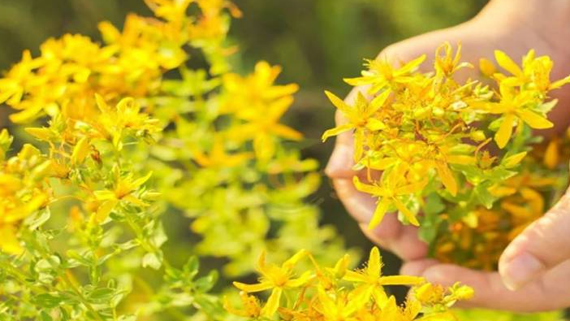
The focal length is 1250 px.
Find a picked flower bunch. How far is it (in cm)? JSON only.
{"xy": [457, 148], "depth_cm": 45.3}
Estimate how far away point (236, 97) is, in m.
0.563
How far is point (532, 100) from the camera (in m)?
0.455
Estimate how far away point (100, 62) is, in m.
0.531
